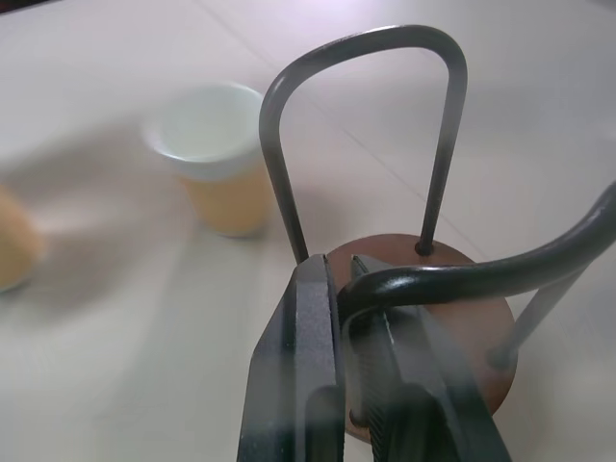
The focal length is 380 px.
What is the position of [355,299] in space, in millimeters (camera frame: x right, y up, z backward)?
(10, -13, -72)

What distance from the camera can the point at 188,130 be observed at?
233 mm

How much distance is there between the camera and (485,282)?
64 mm

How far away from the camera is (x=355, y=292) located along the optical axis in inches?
2.83

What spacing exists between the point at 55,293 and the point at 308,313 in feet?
0.844

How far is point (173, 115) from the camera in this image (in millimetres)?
236

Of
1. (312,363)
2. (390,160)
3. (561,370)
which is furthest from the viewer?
(390,160)

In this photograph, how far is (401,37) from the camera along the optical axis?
9.1 cm

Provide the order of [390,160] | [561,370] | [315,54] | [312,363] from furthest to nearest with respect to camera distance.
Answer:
1. [390,160]
2. [561,370]
3. [315,54]
4. [312,363]

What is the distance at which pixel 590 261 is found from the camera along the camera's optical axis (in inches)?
2.49

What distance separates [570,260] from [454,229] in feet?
0.742

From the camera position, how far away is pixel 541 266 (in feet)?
0.206

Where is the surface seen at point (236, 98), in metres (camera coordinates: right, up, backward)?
(-0.043, 0.086, -0.246)

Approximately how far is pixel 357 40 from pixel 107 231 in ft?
0.852

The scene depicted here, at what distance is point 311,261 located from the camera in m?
0.086

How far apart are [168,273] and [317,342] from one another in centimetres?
22.3

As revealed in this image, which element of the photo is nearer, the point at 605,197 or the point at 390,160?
the point at 605,197

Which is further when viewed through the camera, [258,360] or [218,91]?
[218,91]

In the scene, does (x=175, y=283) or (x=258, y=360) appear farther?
(x=175, y=283)

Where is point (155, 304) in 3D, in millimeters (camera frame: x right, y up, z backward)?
(-98, -49, -251)

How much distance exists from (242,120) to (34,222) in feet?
0.635

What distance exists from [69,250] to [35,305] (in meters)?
0.045

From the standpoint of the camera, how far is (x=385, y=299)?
0.227 feet
